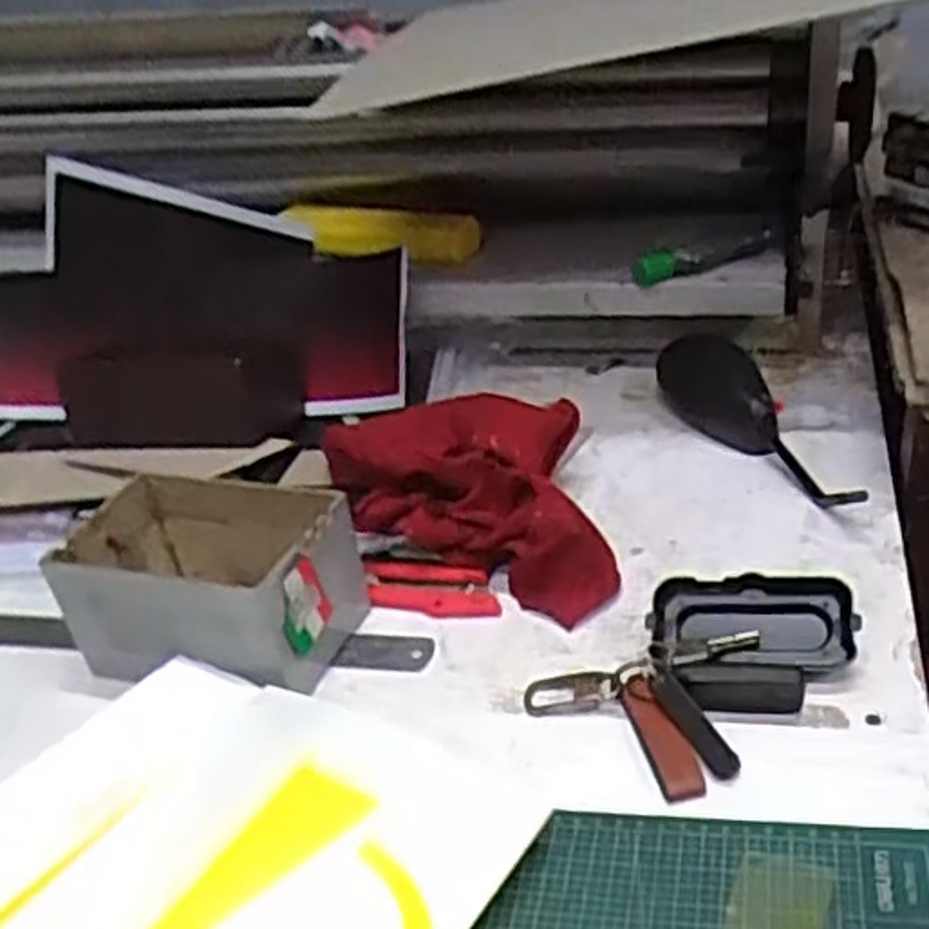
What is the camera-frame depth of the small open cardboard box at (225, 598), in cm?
61.6
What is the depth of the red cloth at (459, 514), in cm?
67.6
